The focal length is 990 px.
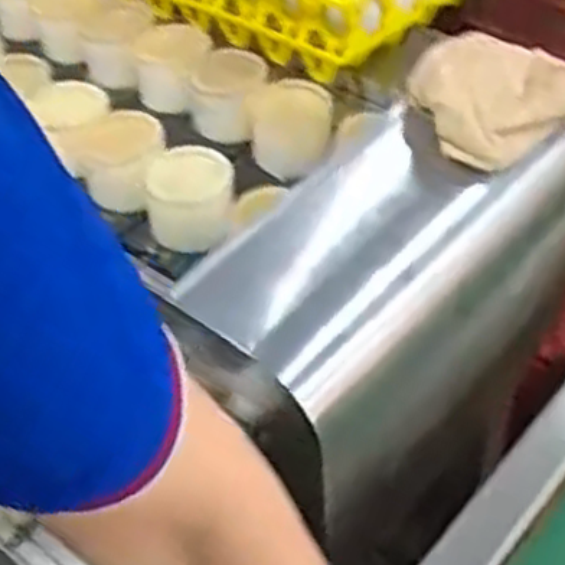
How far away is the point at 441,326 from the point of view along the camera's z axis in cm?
66.5

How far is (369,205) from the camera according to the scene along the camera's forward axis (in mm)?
617

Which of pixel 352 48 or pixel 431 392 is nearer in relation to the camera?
pixel 431 392

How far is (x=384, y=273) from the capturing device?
60.0 centimetres

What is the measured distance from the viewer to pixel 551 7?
3.024 feet

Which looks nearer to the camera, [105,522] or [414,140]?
[105,522]

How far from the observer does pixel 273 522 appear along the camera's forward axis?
41.3cm

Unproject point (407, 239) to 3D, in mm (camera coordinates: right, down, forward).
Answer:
(77, -26, 604)

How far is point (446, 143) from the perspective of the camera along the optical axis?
640mm

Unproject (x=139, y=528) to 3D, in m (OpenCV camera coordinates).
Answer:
(-0.058, 0.099, 0.410)

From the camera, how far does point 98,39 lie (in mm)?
861

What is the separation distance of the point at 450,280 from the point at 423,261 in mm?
35

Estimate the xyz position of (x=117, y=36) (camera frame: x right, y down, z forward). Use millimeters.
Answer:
(-141, -210, 846)

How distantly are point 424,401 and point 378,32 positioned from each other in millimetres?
309

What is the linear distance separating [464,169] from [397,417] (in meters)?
0.176

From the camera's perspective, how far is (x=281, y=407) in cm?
54.3

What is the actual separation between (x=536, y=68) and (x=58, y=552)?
1.741ft

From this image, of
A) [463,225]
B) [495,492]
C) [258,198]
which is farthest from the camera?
[495,492]

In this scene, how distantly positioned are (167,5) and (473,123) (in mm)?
370

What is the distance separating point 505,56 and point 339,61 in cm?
15.6

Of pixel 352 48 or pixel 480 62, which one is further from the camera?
pixel 352 48

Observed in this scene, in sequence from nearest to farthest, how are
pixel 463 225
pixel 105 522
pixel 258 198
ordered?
pixel 105 522, pixel 463 225, pixel 258 198

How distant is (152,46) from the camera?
31.83 inches
